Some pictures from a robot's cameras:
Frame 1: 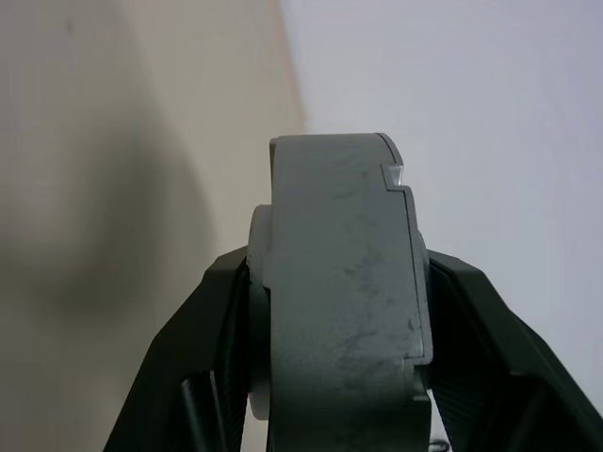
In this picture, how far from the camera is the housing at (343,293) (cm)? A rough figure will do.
7 centimeters

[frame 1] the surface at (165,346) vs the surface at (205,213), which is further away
The surface at (205,213)

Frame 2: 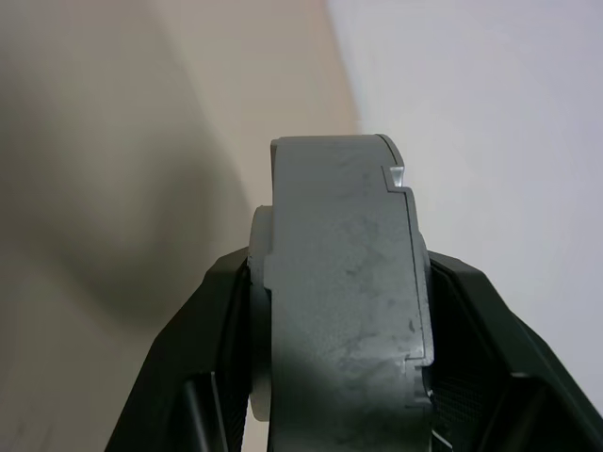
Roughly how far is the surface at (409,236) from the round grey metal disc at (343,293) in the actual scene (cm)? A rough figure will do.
2 centimeters

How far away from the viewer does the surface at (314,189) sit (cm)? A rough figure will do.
8 centimeters

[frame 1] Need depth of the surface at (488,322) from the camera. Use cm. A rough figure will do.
6 centimeters

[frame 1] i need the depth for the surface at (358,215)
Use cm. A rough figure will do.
8 centimeters

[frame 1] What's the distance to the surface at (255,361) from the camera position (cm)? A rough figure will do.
7 centimeters

